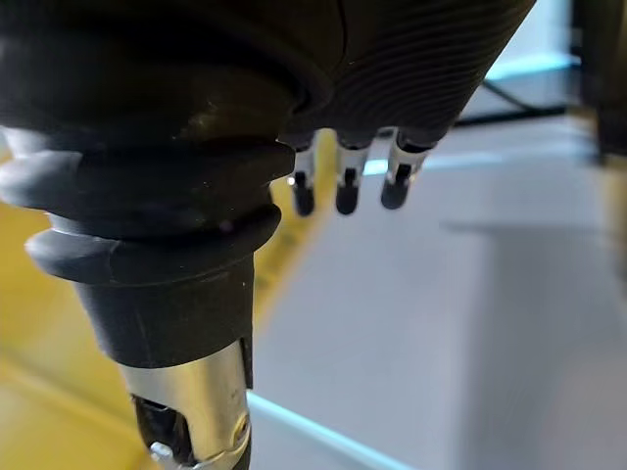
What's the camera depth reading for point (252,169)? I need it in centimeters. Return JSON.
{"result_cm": 6.2}
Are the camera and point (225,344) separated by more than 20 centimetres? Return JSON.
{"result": false}
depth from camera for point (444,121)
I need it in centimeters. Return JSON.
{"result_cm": 9.5}
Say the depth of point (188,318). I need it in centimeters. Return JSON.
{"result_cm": 7.2}
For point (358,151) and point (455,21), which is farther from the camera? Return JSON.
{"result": "point (358,151)"}
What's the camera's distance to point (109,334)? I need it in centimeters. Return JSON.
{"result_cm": 7.1}
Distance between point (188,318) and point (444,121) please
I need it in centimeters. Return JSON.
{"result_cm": 9.6}
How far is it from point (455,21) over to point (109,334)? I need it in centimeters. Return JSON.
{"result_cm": 10.6}
